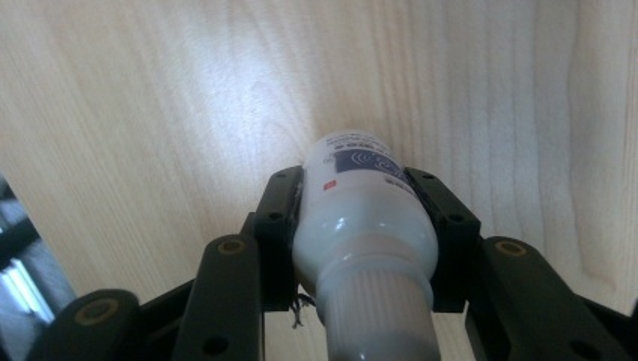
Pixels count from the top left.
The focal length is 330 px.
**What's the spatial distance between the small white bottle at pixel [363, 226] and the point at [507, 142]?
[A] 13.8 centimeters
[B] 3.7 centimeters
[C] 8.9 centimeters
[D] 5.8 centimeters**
[C] 8.9 centimeters

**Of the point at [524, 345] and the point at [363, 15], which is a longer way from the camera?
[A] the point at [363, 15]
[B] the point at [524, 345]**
[A] the point at [363, 15]

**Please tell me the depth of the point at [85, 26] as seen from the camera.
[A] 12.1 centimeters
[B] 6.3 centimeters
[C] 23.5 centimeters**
[A] 12.1 centimeters

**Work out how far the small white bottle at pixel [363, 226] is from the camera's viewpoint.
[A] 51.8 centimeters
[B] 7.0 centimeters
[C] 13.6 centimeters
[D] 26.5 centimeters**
[B] 7.0 centimeters

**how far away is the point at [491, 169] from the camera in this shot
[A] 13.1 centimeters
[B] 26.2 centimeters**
[A] 13.1 centimeters

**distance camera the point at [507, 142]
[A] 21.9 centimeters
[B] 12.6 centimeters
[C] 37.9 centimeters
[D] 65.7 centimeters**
[B] 12.6 centimeters

